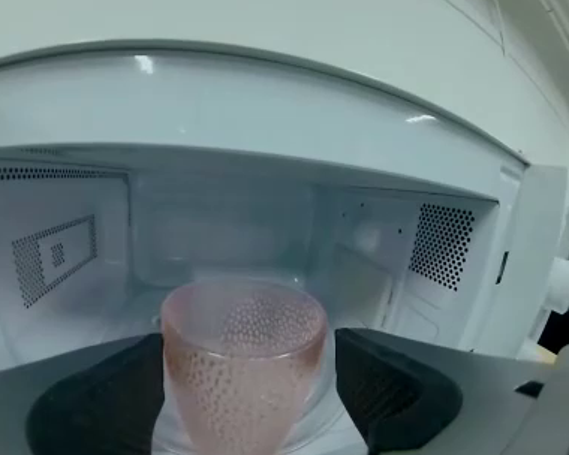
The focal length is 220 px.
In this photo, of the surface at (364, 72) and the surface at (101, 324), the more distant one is the surface at (101, 324).
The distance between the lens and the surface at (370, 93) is 6.8 cm.
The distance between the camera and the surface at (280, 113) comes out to 6.2 cm.
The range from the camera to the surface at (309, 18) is 5.8 cm.
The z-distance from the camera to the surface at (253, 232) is 34.6 cm.
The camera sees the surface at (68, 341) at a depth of 14.0 cm.
